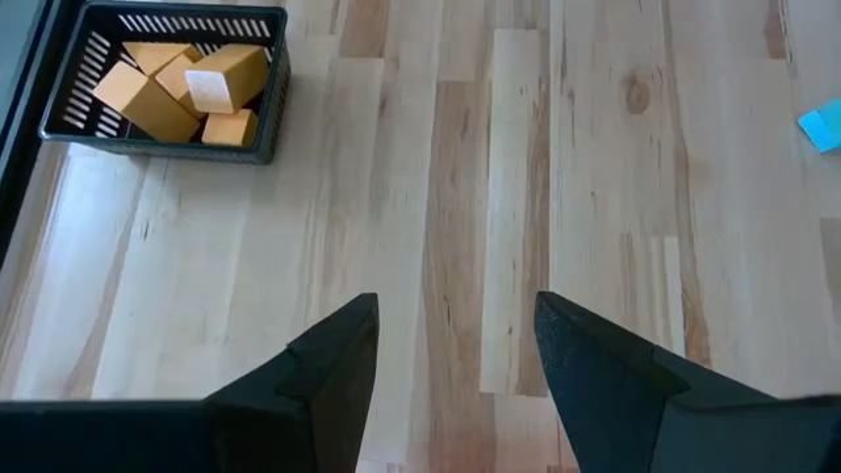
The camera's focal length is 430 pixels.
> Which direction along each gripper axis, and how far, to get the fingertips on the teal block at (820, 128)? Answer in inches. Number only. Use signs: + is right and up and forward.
[10.5, 1.1, 8.2]
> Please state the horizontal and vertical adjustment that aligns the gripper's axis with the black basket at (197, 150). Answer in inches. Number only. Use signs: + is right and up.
[-6.4, 0.6]
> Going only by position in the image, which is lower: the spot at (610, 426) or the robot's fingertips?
the spot at (610, 426)
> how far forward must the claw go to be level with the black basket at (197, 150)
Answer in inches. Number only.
7.5
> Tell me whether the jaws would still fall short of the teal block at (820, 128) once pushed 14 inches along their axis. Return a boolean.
false
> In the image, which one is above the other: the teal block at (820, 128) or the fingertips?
the teal block at (820, 128)
